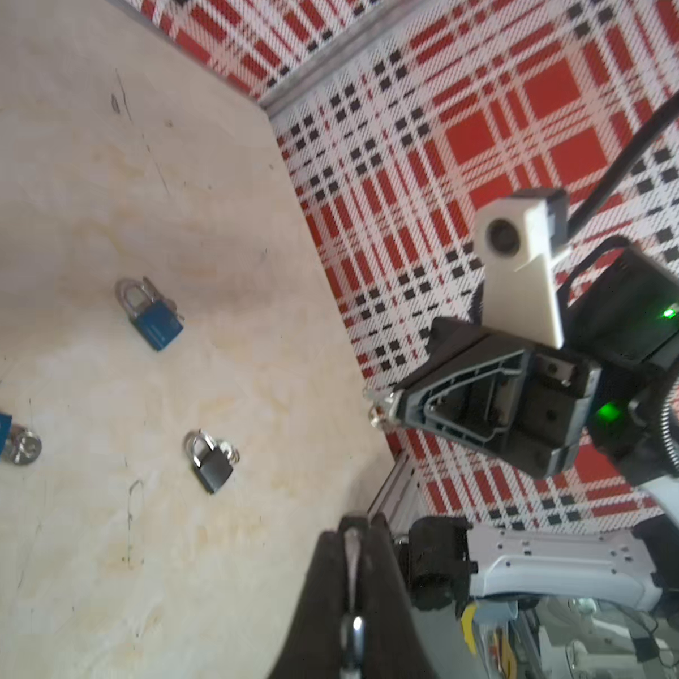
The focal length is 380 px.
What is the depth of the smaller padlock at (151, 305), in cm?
36.1
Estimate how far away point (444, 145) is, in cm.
71.0
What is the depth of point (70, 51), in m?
0.383
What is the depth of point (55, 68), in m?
0.361
